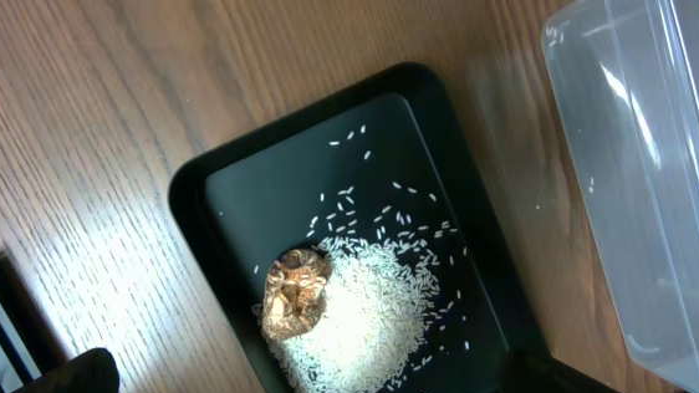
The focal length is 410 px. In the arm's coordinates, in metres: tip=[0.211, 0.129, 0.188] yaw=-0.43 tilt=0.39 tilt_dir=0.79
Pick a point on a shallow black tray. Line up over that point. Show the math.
Shallow black tray: at (246, 188)
Where the gripper would land: (269, 246)
Gap right in the picture ≈ -0.016 m
Gap up in the picture ≈ 0.041 m
Picture right, in the arm's axes = (cos(yaw), sin(yaw)) = (cos(-0.43), sin(-0.43)) = (0.909, -0.417)
Picture up, in the arm's axes = (-sin(yaw), cos(yaw)) = (0.417, 0.909)
Move = gap right × picture right + gap up × picture up = -0.016 × (0.909, -0.417) + 0.041 × (0.417, 0.909) = (0.003, 0.044) m
Goal = tip + move = (0.211, 0.129) + (0.003, 0.044) = (0.214, 0.173) m
Distance to move = √(0.003² + 0.044²) = 0.044 m
Lined up before moving (within 0.02 m)? 0.044 ≥ 0.02, so no
